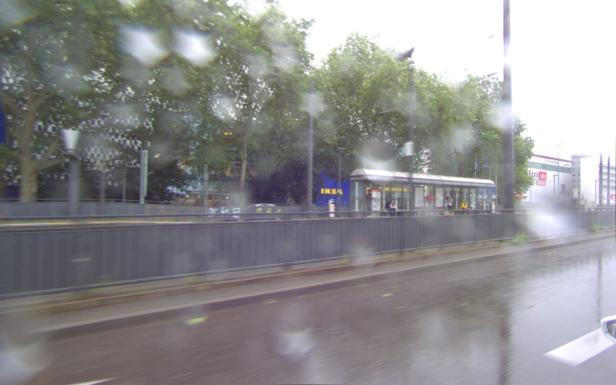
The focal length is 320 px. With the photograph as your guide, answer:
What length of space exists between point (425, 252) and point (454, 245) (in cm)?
136

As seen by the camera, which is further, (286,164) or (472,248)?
(286,164)

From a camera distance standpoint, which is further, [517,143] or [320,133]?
[517,143]

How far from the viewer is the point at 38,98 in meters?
21.3

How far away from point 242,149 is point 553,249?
26.4m

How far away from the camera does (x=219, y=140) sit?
28.9 meters

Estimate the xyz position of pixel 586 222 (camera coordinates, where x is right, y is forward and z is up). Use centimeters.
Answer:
(1161, 1325, -110)

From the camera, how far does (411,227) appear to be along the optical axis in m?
7.07

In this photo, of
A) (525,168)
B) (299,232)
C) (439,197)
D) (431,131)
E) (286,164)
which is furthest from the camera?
(525,168)

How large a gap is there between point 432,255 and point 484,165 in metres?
51.7

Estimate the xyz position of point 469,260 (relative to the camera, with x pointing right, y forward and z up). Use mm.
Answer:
(3645, 7237, -1458)

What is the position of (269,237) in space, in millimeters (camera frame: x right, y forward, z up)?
(-656, 5136, -663)

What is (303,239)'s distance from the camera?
5.56m

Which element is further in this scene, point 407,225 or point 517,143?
point 517,143

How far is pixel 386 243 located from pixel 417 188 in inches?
850

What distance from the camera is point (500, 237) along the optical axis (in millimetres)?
9358

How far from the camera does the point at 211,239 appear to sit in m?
4.76

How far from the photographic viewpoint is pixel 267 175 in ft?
175

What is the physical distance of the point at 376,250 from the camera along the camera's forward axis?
6500 millimetres

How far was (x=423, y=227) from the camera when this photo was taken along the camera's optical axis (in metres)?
7.21

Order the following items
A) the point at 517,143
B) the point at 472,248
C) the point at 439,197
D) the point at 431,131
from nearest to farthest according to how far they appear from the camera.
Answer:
1. the point at 472,248
2. the point at 439,197
3. the point at 431,131
4. the point at 517,143

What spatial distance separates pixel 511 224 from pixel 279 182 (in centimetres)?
4377

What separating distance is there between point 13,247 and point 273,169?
40.0 metres
